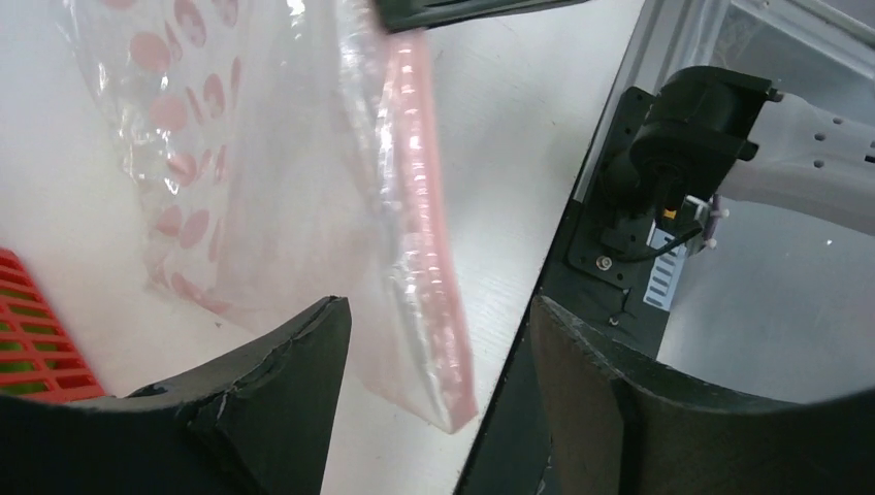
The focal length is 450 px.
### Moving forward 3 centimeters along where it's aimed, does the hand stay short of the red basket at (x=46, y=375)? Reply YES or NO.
YES

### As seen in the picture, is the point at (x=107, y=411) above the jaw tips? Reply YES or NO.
NO

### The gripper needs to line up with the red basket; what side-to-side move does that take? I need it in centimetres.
Left 25.0 centimeters

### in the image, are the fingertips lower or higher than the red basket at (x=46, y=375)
Higher

